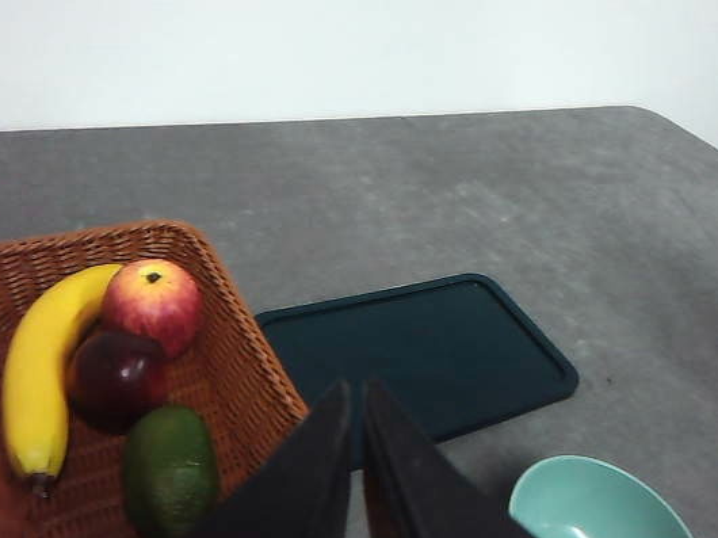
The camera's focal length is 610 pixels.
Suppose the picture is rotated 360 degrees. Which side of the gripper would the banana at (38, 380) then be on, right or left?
Left.
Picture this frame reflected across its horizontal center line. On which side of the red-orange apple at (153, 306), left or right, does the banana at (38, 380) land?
Left.
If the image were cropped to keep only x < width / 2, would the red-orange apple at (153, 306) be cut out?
No.
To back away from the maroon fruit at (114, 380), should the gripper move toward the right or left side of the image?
Right.
